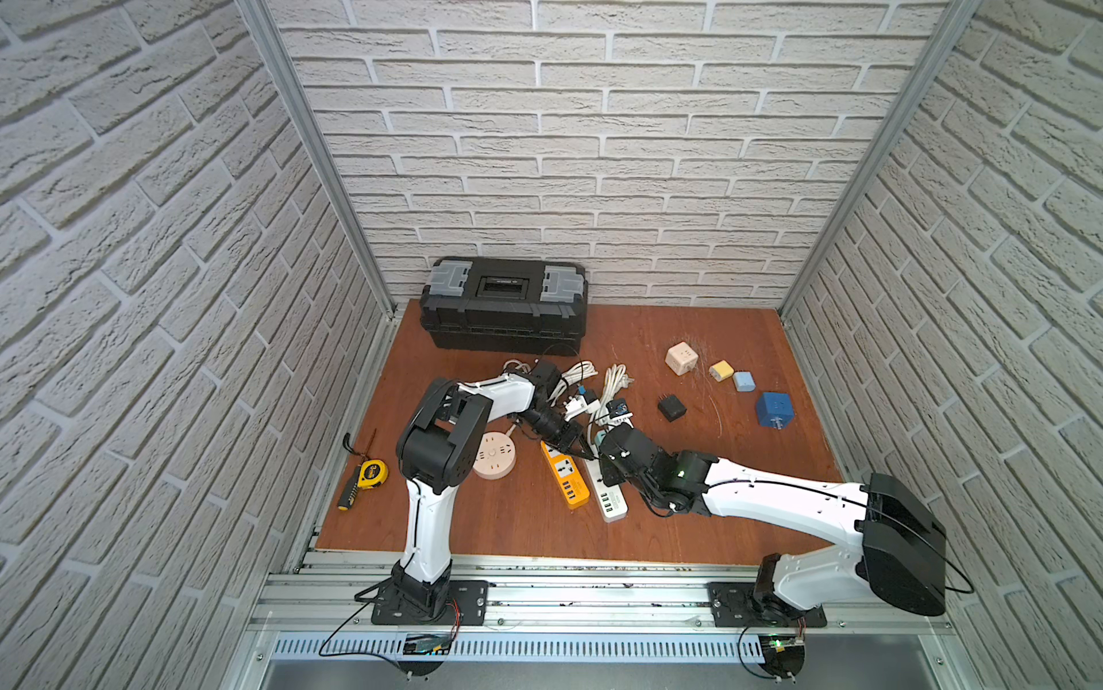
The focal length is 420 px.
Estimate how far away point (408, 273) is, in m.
1.182
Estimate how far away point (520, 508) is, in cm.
87.1
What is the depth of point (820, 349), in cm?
112.0
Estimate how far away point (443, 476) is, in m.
0.540
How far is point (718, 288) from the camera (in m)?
1.223
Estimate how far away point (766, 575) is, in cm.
67.2
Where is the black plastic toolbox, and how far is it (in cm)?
(499, 306), 100.0 cm
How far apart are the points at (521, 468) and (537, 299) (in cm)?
39.7
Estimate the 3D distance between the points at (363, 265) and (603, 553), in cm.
92.3
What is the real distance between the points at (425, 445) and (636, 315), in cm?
80.9
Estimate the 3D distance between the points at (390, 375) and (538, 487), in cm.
50.0
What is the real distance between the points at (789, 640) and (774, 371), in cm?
60.7
